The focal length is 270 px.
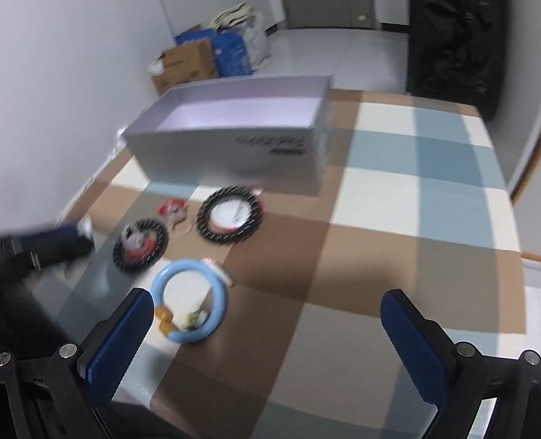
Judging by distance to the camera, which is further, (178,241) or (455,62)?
(455,62)

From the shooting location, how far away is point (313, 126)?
0.545 ft

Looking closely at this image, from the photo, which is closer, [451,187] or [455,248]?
[455,248]

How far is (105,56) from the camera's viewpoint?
82.3 centimetres

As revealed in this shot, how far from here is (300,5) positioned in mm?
1892

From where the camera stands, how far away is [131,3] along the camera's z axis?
81.0 cm

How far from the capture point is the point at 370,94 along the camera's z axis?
0.997 ft

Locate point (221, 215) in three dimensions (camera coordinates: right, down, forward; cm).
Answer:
(-3.8, -0.3, 21.4)

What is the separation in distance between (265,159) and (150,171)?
0.128 metres

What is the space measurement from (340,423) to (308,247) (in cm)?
11.5

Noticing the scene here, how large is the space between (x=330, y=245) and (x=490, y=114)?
18.22 inches

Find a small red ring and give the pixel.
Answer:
(171, 209)

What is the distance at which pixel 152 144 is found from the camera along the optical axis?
218mm

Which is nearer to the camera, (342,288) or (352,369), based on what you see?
(352,369)

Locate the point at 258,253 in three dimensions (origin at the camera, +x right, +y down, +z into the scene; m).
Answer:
(-0.008, 0.024, 0.188)

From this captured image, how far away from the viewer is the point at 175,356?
148 mm

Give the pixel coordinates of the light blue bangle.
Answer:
(190,300)

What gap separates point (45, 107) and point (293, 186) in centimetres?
100.5

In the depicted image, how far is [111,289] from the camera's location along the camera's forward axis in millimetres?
188
